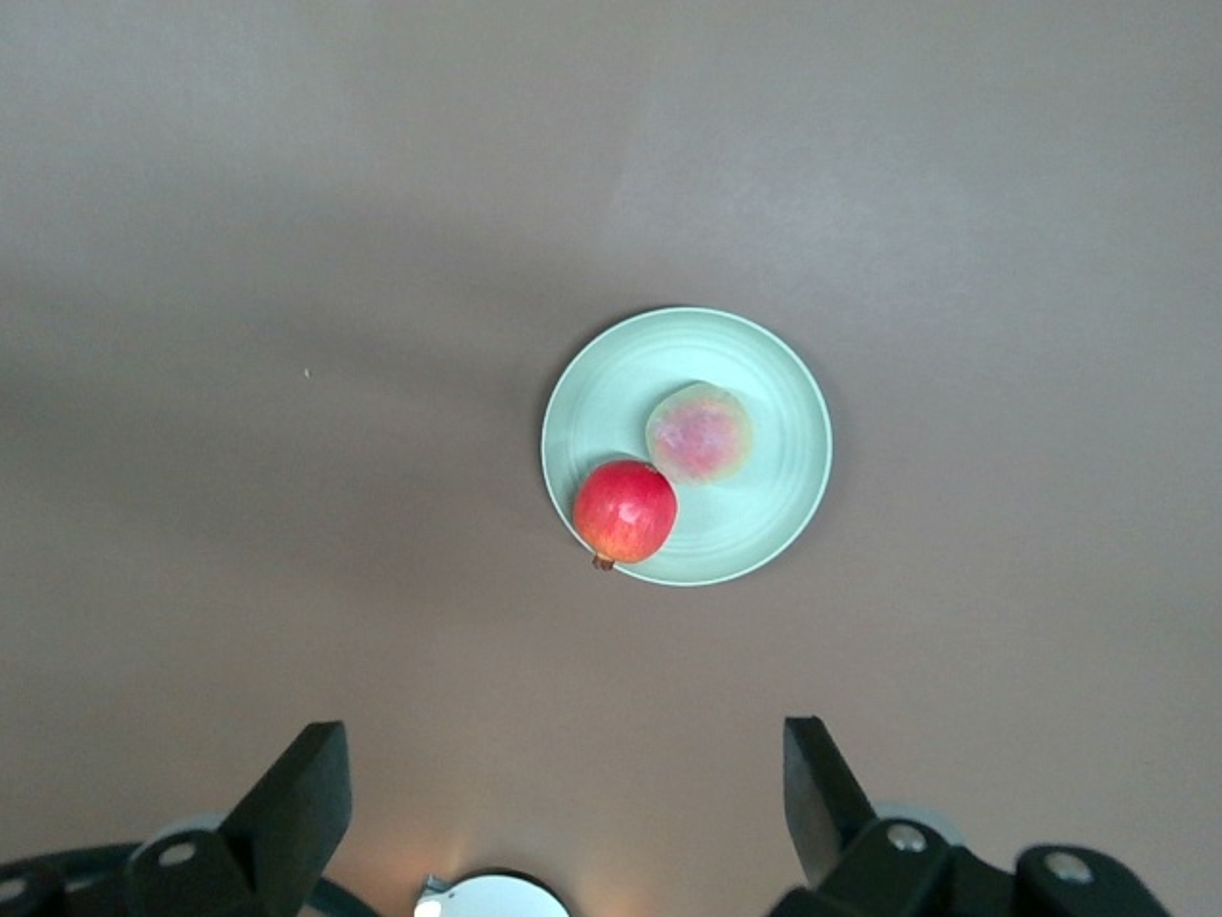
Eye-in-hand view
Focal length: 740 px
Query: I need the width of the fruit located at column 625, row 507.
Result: about 0.078m
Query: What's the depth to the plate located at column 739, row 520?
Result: about 0.604m
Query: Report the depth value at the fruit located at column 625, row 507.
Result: about 0.544m
